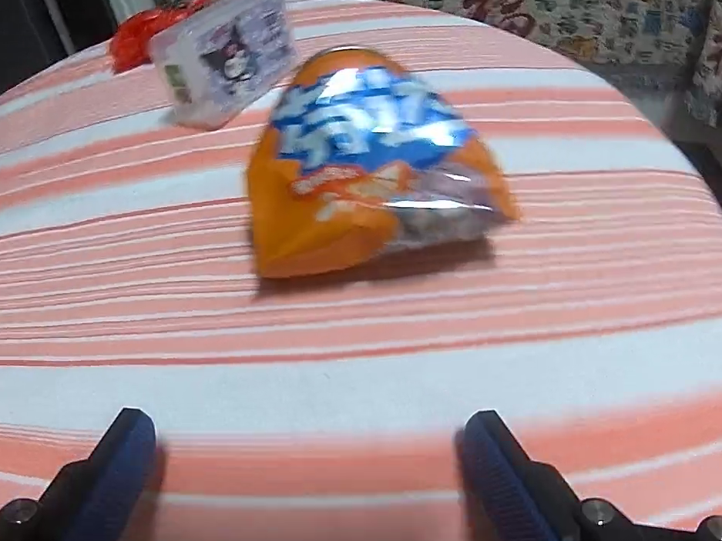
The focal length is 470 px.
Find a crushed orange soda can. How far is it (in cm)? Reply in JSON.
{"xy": [362, 168], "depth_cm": 13.7}
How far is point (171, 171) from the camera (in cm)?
21.4
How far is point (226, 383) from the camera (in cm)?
13.4
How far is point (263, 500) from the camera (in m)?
0.109
